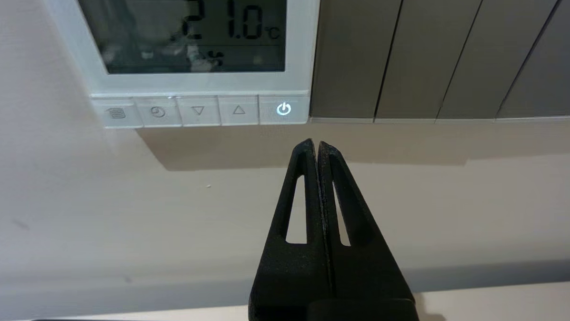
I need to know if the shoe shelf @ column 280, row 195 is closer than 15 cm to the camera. no shoe shelf in this image
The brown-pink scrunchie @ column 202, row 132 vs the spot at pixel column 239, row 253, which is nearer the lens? no brown-pink scrunchie in view
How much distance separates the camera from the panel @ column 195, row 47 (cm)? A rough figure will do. 11
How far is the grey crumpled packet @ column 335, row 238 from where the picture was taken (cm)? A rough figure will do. not in frame
